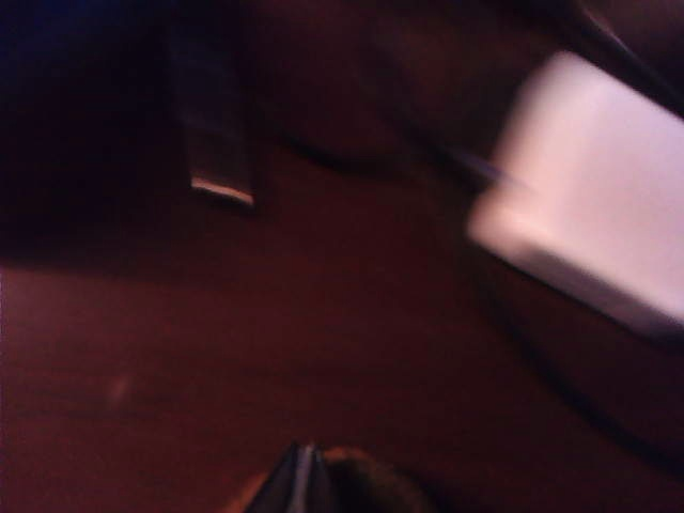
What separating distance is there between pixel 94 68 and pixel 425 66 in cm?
11.8

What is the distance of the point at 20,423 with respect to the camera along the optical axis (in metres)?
0.13

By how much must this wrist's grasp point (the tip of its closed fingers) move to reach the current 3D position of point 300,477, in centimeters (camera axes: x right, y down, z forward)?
(0.0, 0.2, -0.6)

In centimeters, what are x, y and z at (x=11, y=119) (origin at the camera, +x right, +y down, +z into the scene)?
(-10.1, -4.1, 14.4)

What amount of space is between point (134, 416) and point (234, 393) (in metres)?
0.03

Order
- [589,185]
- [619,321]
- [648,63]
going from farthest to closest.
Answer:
[648,63] → [619,321] → [589,185]

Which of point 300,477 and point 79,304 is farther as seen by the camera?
point 79,304

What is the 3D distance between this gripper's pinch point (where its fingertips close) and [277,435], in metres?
0.05

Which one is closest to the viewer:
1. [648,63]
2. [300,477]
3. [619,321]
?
[300,477]

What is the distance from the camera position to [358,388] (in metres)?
0.15

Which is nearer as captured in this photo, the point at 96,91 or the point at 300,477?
the point at 300,477

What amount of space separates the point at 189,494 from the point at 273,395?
3.4cm

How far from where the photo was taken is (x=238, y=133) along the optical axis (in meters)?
0.16

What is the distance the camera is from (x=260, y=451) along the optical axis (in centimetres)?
14.3

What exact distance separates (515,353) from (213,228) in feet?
0.37

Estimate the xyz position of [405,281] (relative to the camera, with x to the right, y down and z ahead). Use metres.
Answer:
(0.019, 0.008, 0.168)

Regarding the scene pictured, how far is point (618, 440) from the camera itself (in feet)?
0.58

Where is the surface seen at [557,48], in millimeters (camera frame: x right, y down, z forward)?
(90, -91, 212)

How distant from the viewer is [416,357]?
0.16m

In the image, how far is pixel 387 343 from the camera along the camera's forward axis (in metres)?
0.16

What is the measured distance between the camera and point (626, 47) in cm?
21.1

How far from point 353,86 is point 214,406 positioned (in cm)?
12.1

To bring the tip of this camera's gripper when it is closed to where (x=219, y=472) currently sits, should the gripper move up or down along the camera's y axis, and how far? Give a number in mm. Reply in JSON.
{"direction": "down", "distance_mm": 23}

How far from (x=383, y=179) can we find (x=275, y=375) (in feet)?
0.26

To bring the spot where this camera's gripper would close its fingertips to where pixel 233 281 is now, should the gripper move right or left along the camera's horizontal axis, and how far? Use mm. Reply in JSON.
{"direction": "left", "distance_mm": 28}

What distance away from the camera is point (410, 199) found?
0.578ft

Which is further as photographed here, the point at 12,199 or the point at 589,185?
the point at 589,185
